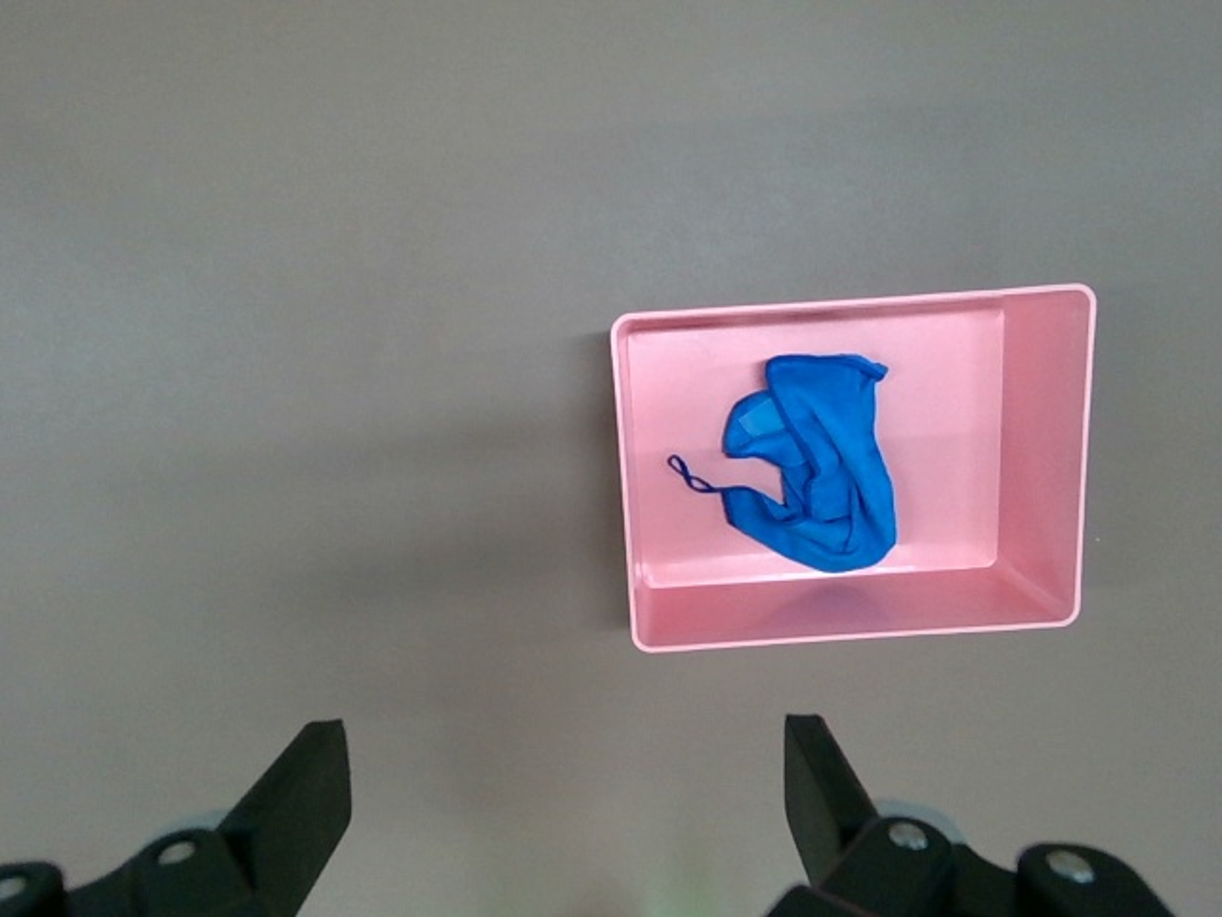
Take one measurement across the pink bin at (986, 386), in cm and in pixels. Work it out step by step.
Real size: about 25.8 cm
Opposite edges: (852, 301), (874, 636)
Size in pixels = sqrt((874 - 852)^2 + (636 - 301)^2) = 336 px
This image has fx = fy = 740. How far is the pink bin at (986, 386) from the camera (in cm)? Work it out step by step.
Depth = focal length * real size / size in pixels = 740 * 25.8 / 336 = 56.8 cm
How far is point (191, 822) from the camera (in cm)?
68.2
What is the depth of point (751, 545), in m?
0.620
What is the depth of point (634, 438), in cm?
60.3
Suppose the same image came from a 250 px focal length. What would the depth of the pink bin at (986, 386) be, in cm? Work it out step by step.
Depth = focal length * real size / size in pixels = 250 * 25.8 / 336 = 19.2 cm
